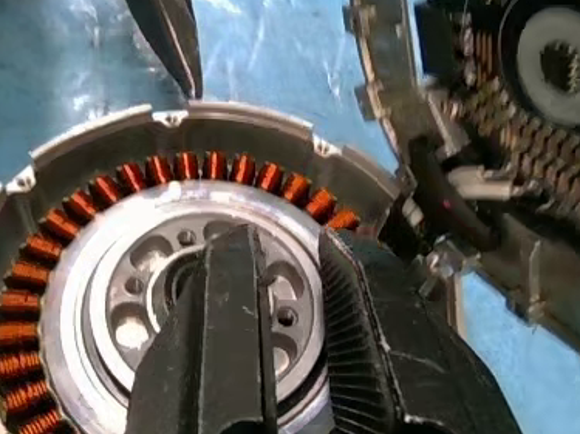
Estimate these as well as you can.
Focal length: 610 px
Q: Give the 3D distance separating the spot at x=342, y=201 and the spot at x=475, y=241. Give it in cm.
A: about 3 cm
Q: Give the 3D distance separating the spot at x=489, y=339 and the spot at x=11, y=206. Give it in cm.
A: about 11 cm
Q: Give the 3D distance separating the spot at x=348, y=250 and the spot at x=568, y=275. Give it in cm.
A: about 3 cm
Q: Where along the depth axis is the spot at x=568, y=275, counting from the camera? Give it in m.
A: about 0.10 m
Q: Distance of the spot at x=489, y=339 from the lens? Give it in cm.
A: about 15 cm
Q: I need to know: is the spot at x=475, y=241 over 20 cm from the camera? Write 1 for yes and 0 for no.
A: 0
